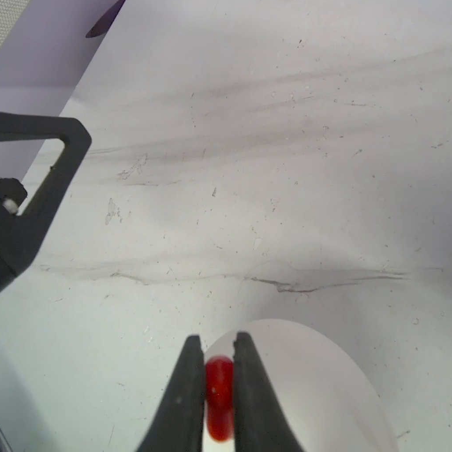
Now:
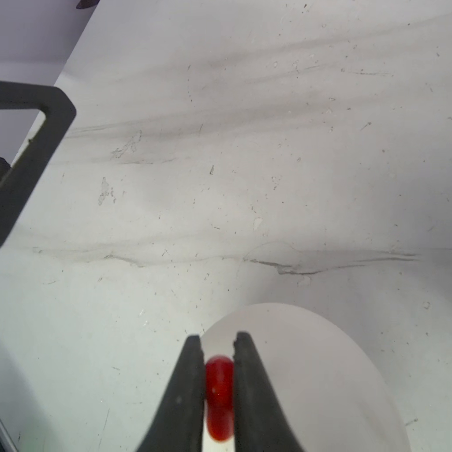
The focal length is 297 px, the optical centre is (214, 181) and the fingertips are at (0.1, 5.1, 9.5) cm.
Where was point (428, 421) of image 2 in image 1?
[419, 433]
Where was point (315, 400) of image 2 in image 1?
[312, 408]
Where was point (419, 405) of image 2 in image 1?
[410, 417]
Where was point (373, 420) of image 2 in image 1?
[364, 426]
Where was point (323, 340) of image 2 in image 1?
[319, 353]
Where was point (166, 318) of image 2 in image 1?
[170, 334]
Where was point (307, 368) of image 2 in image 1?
[304, 379]
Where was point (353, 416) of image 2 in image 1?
[345, 423]
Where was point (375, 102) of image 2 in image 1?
[365, 131]
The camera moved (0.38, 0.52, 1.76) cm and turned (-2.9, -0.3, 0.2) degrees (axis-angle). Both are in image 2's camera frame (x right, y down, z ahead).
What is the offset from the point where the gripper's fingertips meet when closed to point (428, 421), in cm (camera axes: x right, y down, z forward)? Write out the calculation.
Match in image 1: (419, 433)
Lens distortion: small
Without the rotation = (419, 433) rotated by (2.9, 0.3, -0.2) degrees = (414, 408)
Parallax in x = 414 - 428 = -14 px
Pixels from centre = 414 - 214 = 200 px
Depth = (focal length · move right - pixels from centre · move ahead) / parallax = (297 · 0.38 - 200 · 1.76) / (-14) = (112.86 - 352) / (-14) = -239.14 / (-14) = 17.1 cm
Right of the camera ≈ 12.4 cm
Down from the camera ≈ 13.0 cm
Offset = (right, down, depth) - fingertips = (12.4, 13.0, 17.1) - (0.1, 5.1, 9.5) = (12.3, 7.9, 7.6) cm
Between the fingers? no
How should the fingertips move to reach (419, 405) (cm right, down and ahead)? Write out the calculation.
Match in image 1: (410, 417)
Lens distortion: small
Without the rotation = (410, 417) rotated by (2.9, 0.3, -0.2) degrees = (406, 393)
Parallax in x = 406 - 419 = -13 px
Pixels from centre = 406 - 214 = 192 px
Depth = (focal length · move right - pixels from centre · move ahead) / parallax = (297 · 0.38 - 192 · 1.76) / (-13) = (112.86 - 337.92) / (-13) = -225.06 / (-13) = 17.3 cm
Right of the camera ≈ 11.9 cm
Down from the camera ≈ 12.2 cm
Offset = (right, down, depth) - fingertips = (11.9, 12.2, 17.3) - (0.1, 5.1, 9.5) = (11.8, 7.1, 7.8) cm
Between the fingers? no
